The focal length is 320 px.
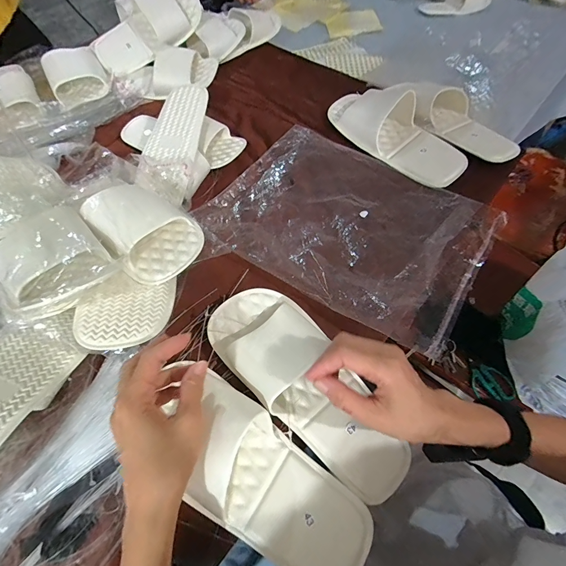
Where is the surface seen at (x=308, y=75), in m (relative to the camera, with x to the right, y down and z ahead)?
(0.055, -0.456, 0.702)

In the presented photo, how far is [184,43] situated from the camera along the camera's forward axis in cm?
69.6

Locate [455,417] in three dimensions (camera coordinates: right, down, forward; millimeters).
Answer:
(155, 121, 287)

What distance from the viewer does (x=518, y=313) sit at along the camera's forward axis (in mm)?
688

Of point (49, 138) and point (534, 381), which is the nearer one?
point (49, 138)

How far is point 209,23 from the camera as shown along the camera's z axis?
27.22 inches

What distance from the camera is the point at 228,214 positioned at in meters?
0.49

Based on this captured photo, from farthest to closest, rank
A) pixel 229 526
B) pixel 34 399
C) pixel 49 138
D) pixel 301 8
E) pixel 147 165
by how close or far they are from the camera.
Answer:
pixel 301 8 > pixel 49 138 > pixel 147 165 > pixel 34 399 > pixel 229 526

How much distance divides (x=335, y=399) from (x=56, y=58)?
0.84m

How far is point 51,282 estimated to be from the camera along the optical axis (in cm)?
35.8

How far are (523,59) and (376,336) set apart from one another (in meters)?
0.88

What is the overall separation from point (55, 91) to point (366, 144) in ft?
2.02

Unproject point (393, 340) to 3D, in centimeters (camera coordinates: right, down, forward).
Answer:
(12.5, 6.4, 36.0)

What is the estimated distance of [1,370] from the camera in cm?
34.6

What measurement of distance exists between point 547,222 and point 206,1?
4.949 ft

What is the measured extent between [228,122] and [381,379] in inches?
22.17

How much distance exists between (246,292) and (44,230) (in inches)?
9.39

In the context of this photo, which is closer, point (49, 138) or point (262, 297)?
point (262, 297)

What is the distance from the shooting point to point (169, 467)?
23.1cm

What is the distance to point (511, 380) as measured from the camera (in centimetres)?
69.5

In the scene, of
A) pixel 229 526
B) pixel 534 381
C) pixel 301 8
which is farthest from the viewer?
pixel 301 8

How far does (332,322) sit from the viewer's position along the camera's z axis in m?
0.41

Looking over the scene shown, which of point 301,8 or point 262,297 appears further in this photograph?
point 301,8
